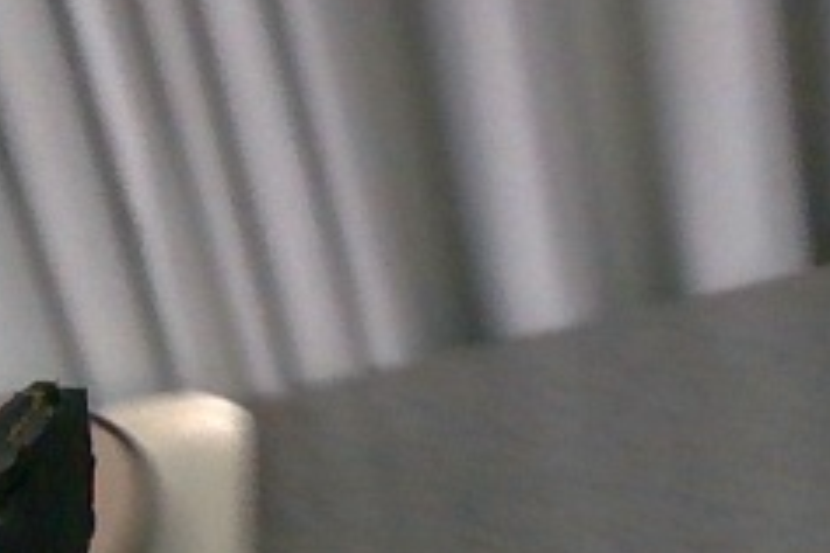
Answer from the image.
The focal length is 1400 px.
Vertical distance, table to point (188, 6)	20 centimeters
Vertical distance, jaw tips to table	25 centimeters
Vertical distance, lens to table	30 centimeters
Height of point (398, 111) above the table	13 centimeters
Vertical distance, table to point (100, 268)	10 centimeters
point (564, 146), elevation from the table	10 centimeters
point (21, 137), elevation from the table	17 centimeters
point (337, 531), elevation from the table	0 centimeters
